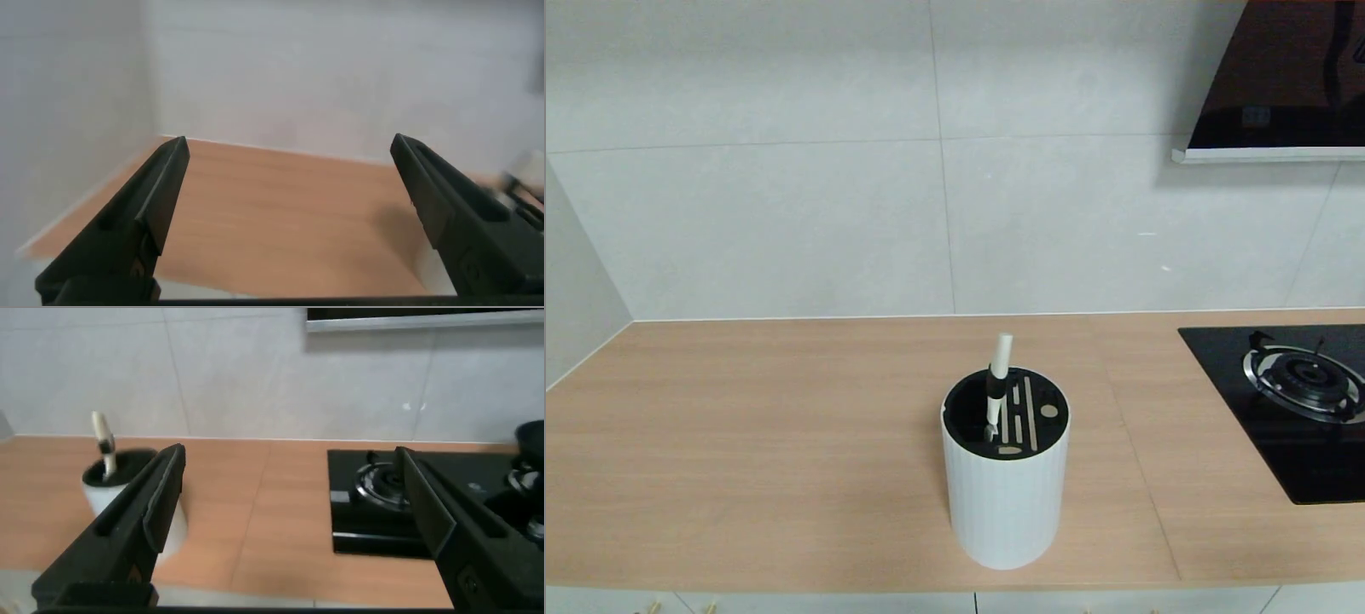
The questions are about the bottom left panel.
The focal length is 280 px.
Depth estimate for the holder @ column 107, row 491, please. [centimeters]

46.0

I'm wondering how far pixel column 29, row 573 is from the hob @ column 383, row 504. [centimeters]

78.9

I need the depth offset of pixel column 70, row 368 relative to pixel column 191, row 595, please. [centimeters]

43.6

